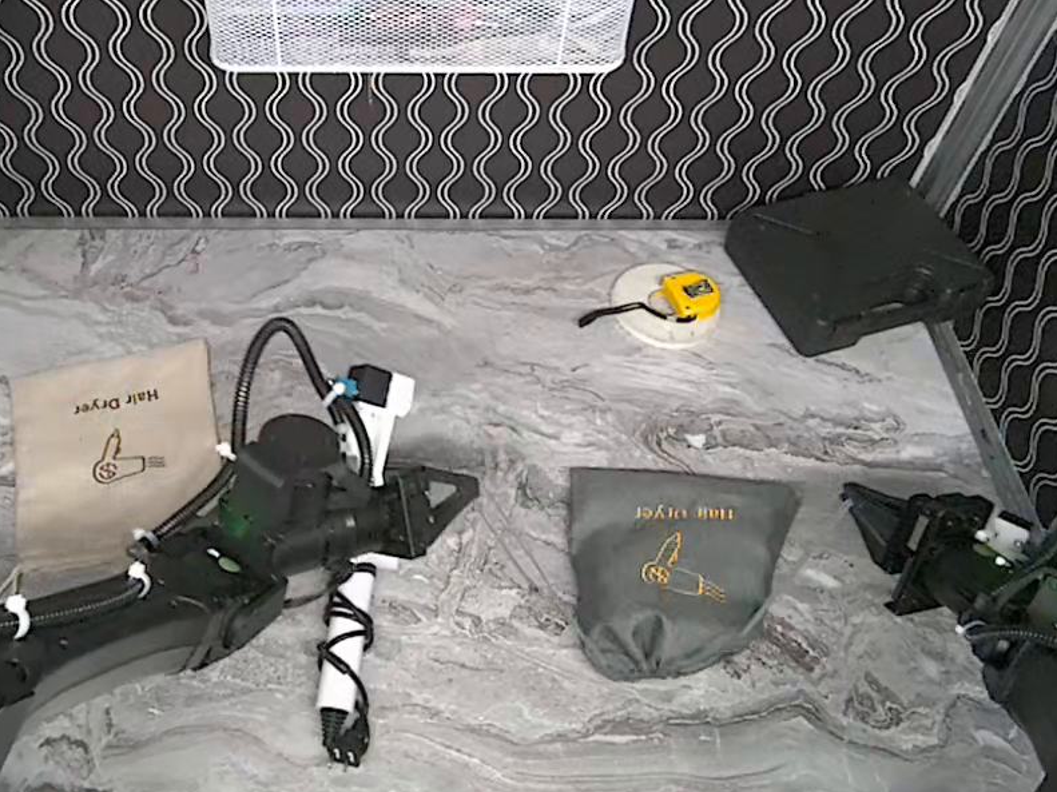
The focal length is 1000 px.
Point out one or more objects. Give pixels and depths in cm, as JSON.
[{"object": "white round coaster", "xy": [640, 283], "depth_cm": 116.8}, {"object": "yellow tape measure", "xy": [694, 295], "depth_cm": 112.8}, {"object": "black hard case", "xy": [889, 253], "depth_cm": 114.3}]
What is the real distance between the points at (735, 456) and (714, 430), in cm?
3.5
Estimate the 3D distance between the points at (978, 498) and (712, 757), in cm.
30.4
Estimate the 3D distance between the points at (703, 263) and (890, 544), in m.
0.473
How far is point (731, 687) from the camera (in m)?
0.878
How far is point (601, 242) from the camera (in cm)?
122.1
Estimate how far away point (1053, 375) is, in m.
0.997
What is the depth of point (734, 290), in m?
1.167
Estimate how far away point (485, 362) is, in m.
1.102
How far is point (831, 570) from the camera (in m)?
0.952
